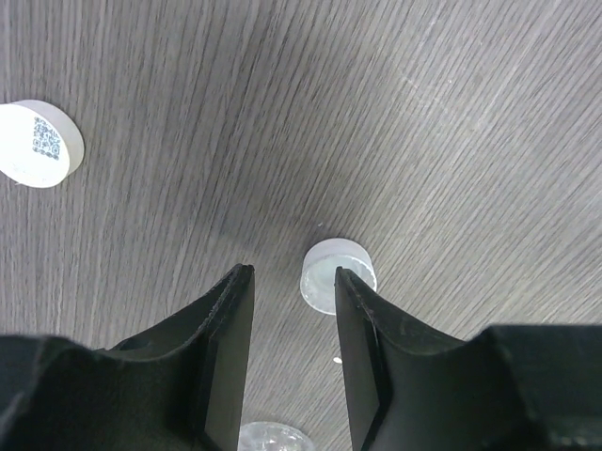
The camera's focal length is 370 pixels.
**Question:** Is the separation between the cap at (x=320, y=282) and the camera under 30 centimetres? Return a boolean.
**Answer:** True

**Question:** Which one is closer up, point (x=67, y=273) or point (x=304, y=375)?
**Answer:** Point (x=67, y=273) and point (x=304, y=375) differ in depth, and the closer of them is point (x=67, y=273).

**Question:** How far away does point (x=505, y=101) sit from the point where this was shot?
**Answer:** Point (x=505, y=101) has a depth from the camera of 12 centimetres.

**Question:** Would point (x=560, y=179) be more than 8.6 centimetres from the camera in this shot? Return a boolean.
**Answer:** True

